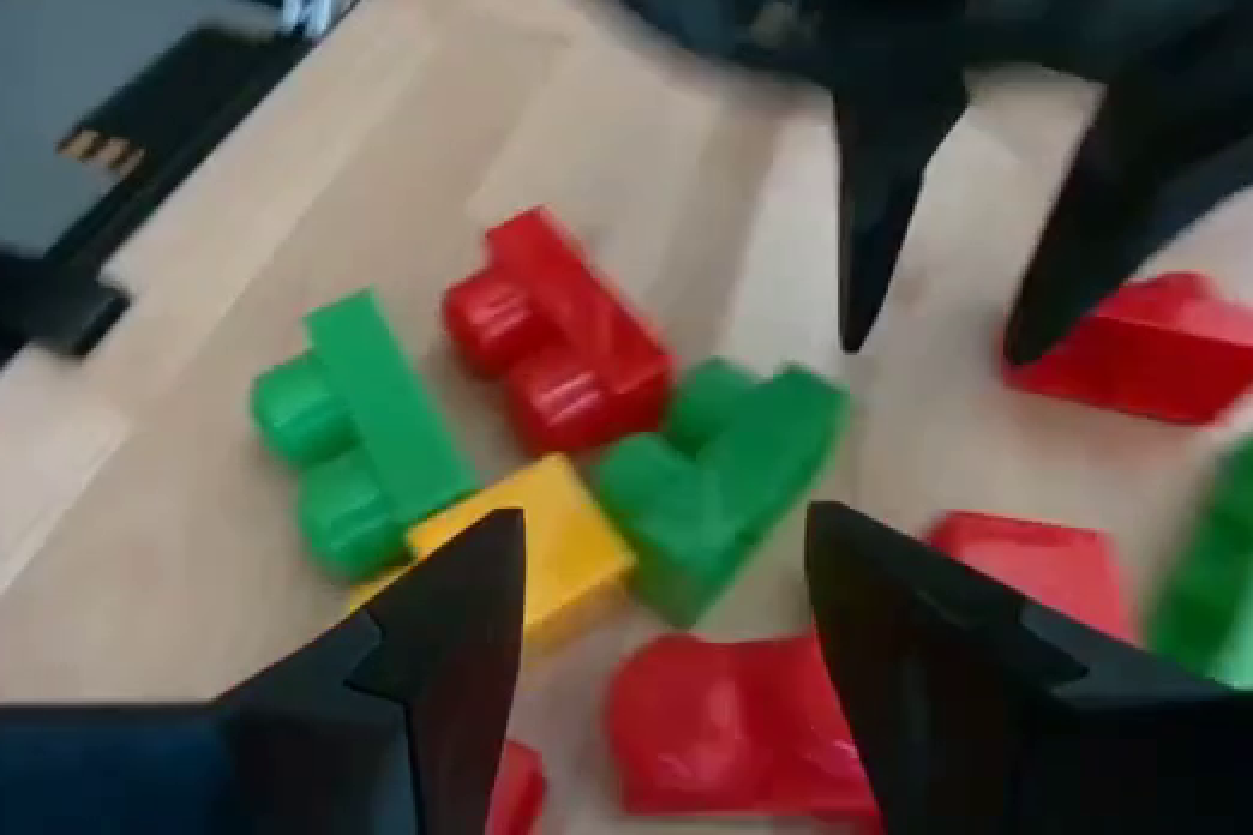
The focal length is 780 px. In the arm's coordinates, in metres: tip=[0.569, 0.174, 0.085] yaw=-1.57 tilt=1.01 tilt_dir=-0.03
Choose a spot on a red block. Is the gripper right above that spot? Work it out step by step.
Red block: at (738, 721)
Where the gripper would land: (626, 668)
Offset right in the picture ≈ 0.019 m
Offset up in the picture ≈ -0.011 m
Picture right, in the arm's axes = (cos(yaw), sin(yaw)) = (cos(-1.57), sin(-1.57)) = (0.001, -1.000)
Picture up, in the arm's axes = (-sin(yaw), cos(yaw)) = (1.000, 0.001)
Move = offset right × picture right + offset up × picture up = 0.019 × (0.001, -1.000) + (-0.011) × (1.000, 0.001) = (-0.011, -0.019) m
Target = tip + move = (0.569, 0.174) + (-0.011, -0.019) = (0.558, 0.155) m
Length of the move = √((-0.011)² + (-0.019)²) = 0.022 m
Lined up (within 0.02 m)? 0.022 ≥ 0.02, so no
